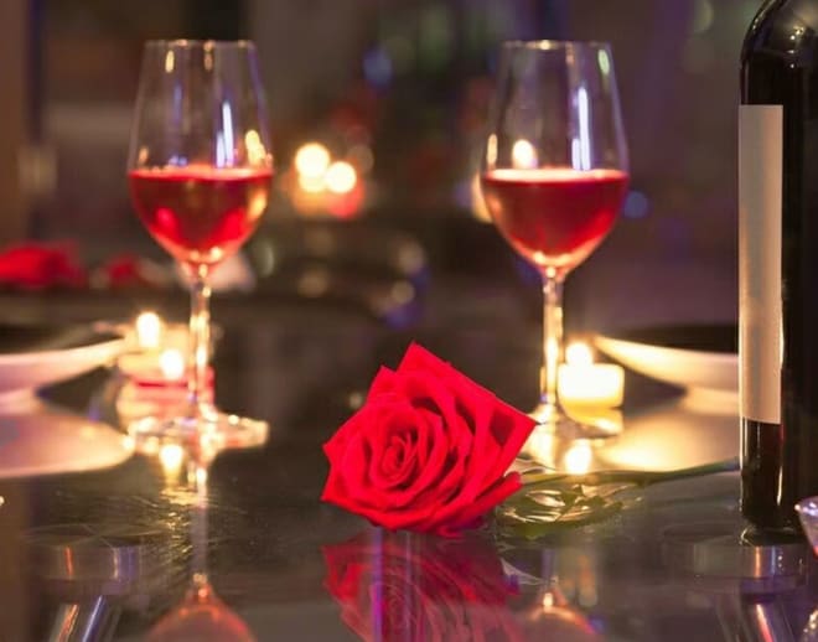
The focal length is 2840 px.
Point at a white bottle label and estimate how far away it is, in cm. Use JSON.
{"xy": [759, 259], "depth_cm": 121.8}
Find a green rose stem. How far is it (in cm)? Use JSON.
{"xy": [581, 497], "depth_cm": 126.9}
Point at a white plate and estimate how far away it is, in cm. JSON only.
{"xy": [679, 355], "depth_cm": 154.2}
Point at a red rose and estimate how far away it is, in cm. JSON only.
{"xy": [426, 450], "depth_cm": 121.5}
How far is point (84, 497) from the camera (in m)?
1.319
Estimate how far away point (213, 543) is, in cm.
122.3
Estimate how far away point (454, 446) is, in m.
1.215
